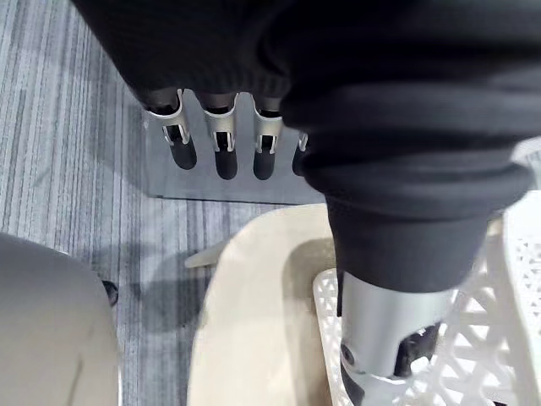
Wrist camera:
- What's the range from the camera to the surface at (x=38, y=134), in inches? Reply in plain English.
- It's roughly 20.2 inches from the lens.
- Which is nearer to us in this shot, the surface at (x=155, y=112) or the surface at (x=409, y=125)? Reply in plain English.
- Should be the surface at (x=409, y=125).
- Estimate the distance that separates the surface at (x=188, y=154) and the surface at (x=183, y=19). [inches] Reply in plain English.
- I'd say 4.4 inches.
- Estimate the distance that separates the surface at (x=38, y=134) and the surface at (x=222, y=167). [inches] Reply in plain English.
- About 22.4 inches, straight-line.
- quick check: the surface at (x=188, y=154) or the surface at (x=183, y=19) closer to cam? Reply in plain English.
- The closer one is the surface at (x=183, y=19).
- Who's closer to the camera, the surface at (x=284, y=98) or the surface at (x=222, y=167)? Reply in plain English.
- Closer: the surface at (x=284, y=98)
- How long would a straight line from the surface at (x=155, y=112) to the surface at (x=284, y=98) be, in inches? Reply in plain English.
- Around 3.4 inches.
